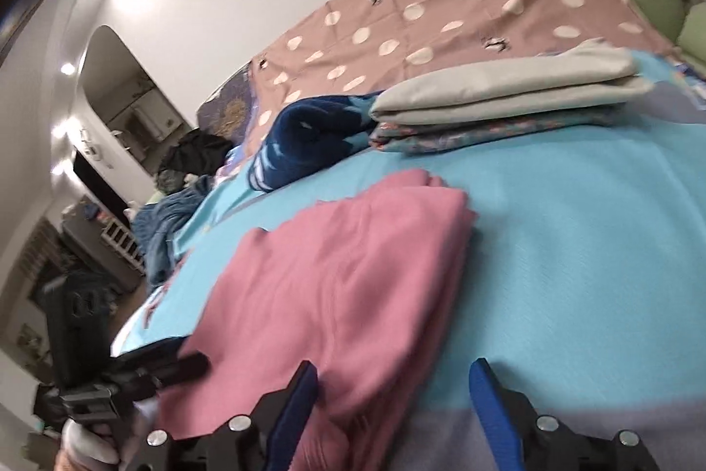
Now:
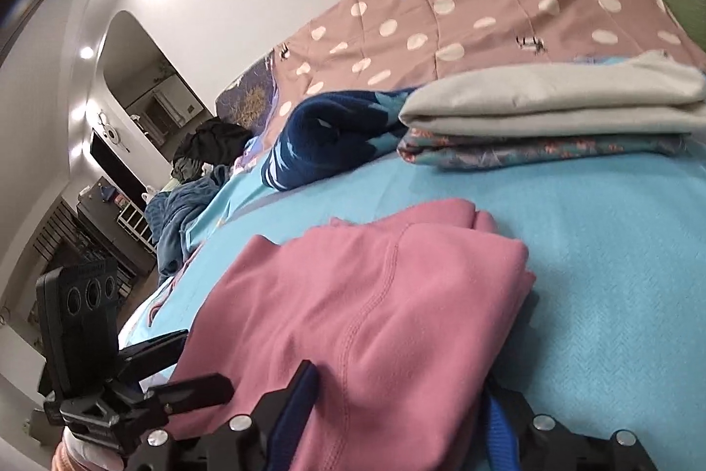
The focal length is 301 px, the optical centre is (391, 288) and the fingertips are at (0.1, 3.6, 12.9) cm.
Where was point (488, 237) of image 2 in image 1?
[437, 189]
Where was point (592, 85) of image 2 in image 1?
[530, 73]
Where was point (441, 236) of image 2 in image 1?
[403, 193]
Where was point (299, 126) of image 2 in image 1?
[284, 128]
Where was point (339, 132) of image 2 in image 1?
[319, 132]
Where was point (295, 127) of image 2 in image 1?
[280, 130]
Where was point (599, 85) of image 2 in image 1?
[536, 72]
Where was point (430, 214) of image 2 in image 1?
[395, 182]
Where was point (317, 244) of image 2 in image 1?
[305, 220]
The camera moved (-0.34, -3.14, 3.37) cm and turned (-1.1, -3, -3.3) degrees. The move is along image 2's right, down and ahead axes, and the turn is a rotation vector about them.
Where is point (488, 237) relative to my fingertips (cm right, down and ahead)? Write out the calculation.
Same point in image 1: (437, 189)
Lens distortion: small
With the camera's turn undone = (437, 189) rotated by (1.1, 3, 3.3) degrees = (460, 185)
Shift in y = 185 - 237 = -52 px
Pixels from centre = 185 - 288 = -103 px
Depth = (focal length * move down - pixels from centre * move ahead) / shift = (301 * (-3.14) - (-103) * 3.37) / (-52) = (-945.14 - (-347.11)) / (-52) = -598.03 / (-52) = 11.5 cm
Right of the camera ~ 3.9 cm
Down from the camera ~ -2.0 cm
Offset = (right, down, depth) - fingertips = (3.9, -2.0, 11.5) - (0.1, 3.6, 12.9) = (3.8, -5.6, -1.4) cm
Would closing now pinch that exact spot? no
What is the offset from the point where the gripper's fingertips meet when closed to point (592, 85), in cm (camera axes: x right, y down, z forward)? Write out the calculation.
Same point in image 1: (530, 73)
Lens distortion: too large to triangulate
Depth ~ 12.0 cm
Right of the camera ~ 12.3 cm
Down from the camera ~ -12.4 cm
Offset = (right, down, depth) - fingertips = (12.3, -12.4, 12.0) - (0.1, 3.6, 12.9) = (12.2, -16.0, -0.9) cm
Would closing now pinch that exact spot? no
